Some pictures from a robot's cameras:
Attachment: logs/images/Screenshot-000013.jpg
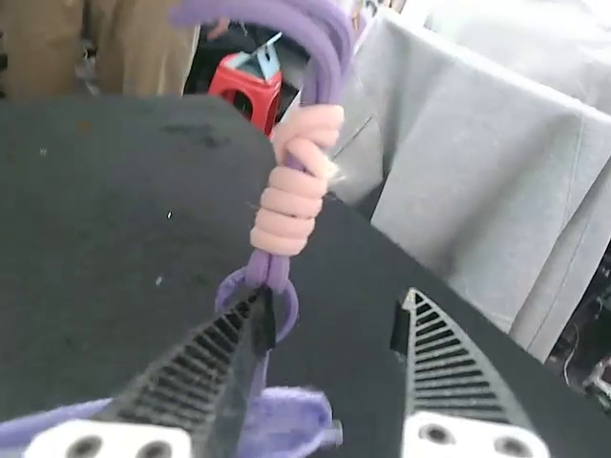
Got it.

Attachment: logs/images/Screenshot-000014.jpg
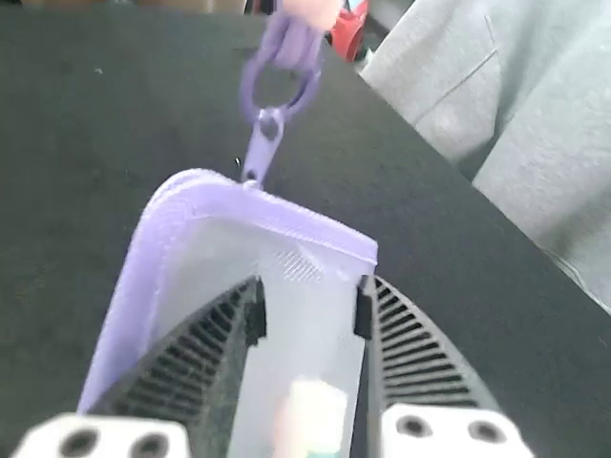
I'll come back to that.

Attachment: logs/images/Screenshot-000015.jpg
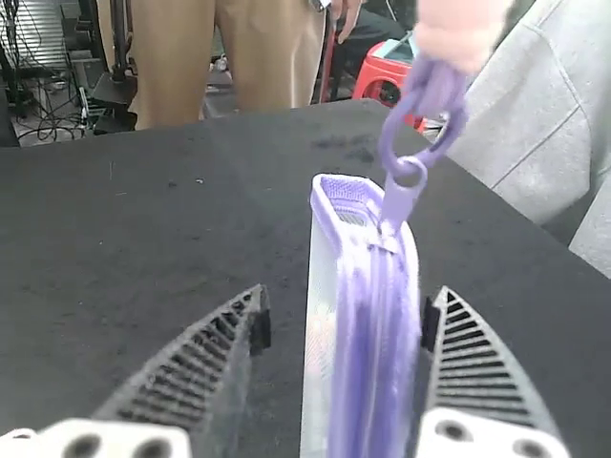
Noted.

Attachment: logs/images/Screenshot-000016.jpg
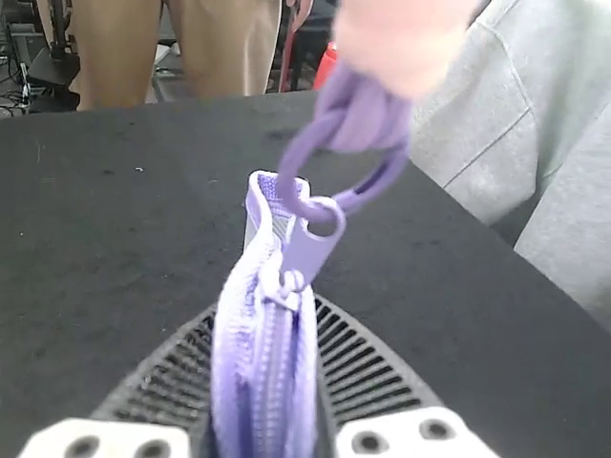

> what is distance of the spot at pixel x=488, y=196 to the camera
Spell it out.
sixty-five centimetres
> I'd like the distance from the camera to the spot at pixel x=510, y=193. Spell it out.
sixty-three centimetres
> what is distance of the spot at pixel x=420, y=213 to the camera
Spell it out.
fifty-one centimetres
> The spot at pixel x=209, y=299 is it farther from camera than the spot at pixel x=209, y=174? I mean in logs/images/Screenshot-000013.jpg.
no
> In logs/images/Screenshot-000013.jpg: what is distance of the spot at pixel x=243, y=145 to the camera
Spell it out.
sixty-six centimetres
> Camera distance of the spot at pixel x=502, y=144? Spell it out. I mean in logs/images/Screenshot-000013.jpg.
sixty-six centimetres
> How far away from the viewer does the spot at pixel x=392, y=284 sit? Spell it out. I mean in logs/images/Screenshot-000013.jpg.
fifty centimetres
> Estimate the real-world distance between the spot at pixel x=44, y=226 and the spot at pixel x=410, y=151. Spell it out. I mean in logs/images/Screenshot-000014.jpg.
thirty-nine centimetres
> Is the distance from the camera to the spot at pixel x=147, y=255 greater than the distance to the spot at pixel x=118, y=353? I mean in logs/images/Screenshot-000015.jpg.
yes
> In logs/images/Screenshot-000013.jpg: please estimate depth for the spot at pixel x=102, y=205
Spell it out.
forty-seven centimetres
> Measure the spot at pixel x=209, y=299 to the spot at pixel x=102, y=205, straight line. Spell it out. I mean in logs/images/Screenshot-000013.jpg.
seventeen centimetres
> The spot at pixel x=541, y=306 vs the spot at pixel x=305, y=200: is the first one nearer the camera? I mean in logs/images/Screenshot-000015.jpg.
yes
